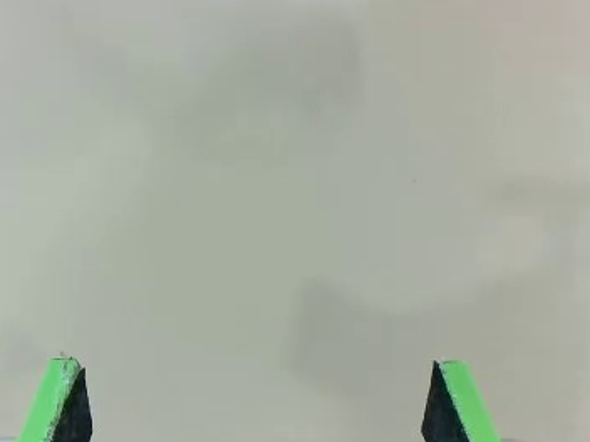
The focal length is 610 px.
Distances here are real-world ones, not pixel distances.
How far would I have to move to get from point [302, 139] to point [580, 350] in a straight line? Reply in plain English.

Between point [302, 139] and point [580, 350], the distance is 19.5 cm.

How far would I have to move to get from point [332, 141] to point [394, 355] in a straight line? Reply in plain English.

Between point [332, 141] and point [394, 355], the distance is 11.2 cm.

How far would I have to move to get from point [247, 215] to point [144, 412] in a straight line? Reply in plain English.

Between point [247, 215] and point [144, 412], the distance is 11.1 cm.

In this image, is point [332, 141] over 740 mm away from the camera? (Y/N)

N

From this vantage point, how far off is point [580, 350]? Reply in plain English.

The depth of point [580, 350] is 31.4 cm.

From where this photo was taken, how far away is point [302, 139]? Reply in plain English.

Point [302, 139] has a depth from the camera of 30.0 cm.

